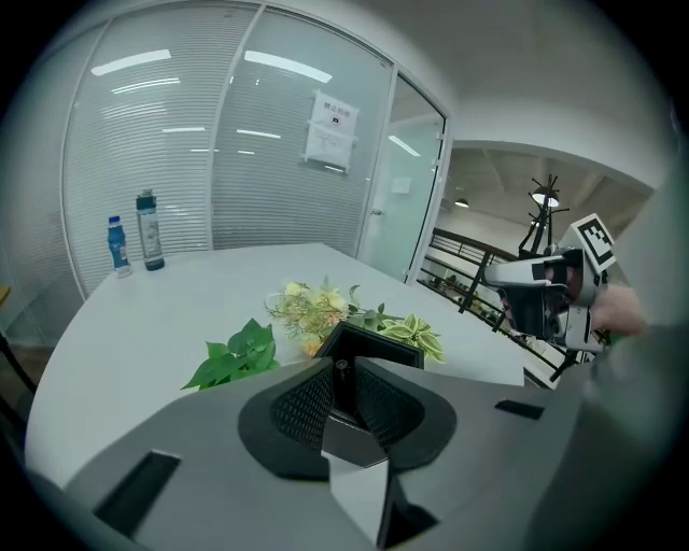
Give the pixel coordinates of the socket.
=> no socket in this image
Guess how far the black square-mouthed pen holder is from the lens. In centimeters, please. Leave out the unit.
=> 15.1
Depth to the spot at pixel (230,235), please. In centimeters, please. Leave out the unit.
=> 83.5
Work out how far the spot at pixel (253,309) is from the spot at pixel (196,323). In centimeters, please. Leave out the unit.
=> 12.1
